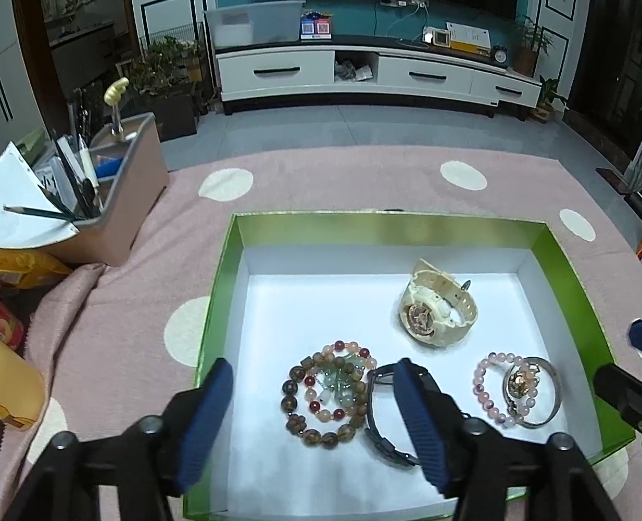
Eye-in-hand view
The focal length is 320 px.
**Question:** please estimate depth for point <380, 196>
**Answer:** about 0.370 m

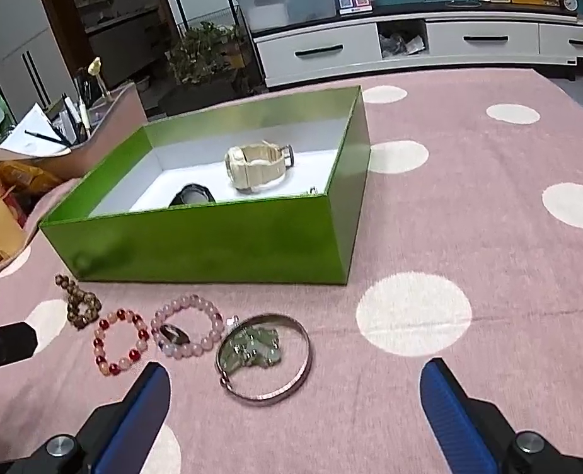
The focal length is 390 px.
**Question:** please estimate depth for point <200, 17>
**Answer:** about 1.959 m

